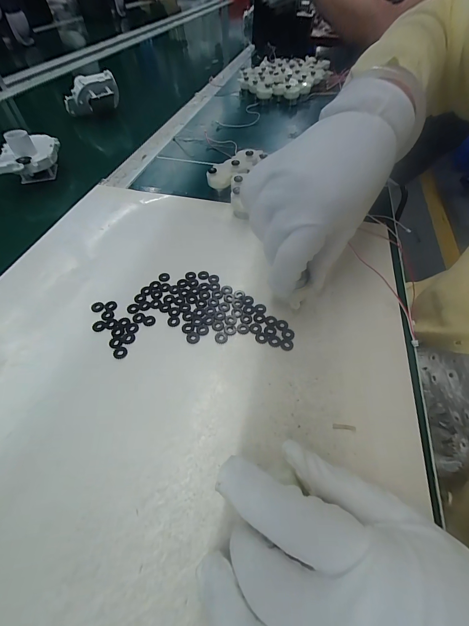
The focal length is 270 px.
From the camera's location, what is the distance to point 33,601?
0.135 meters

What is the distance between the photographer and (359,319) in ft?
0.793

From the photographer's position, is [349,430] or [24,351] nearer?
[349,430]

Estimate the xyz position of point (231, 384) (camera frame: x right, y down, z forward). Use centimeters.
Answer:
(-0.2, 5.5, 20.4)

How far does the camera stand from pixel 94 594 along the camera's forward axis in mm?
137

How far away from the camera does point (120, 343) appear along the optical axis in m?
0.222

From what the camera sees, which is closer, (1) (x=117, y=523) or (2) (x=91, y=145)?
(1) (x=117, y=523)

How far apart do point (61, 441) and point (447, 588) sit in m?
0.214

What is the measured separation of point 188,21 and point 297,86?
1191mm

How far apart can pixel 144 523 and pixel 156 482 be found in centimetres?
2.0

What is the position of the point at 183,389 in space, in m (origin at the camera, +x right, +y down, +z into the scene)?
(-0.038, 0.058, 0.202)

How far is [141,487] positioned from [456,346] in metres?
0.251

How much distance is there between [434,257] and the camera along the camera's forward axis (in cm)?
138.2

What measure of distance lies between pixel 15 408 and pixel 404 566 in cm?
24.1

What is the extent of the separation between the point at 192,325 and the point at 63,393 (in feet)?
0.356

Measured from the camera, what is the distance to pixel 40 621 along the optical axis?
131 millimetres

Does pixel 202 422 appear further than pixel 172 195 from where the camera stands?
No

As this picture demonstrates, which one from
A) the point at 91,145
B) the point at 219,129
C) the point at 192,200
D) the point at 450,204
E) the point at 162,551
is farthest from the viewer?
the point at 450,204

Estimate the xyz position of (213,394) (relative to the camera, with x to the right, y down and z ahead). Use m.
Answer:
(-0.016, 0.061, 0.199)

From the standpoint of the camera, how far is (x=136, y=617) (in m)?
0.132

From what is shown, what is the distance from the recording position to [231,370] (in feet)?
0.689

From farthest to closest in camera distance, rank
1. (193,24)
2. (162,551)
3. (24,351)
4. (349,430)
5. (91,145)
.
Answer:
(193,24) > (91,145) > (24,351) > (349,430) > (162,551)

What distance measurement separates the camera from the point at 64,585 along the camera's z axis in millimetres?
138
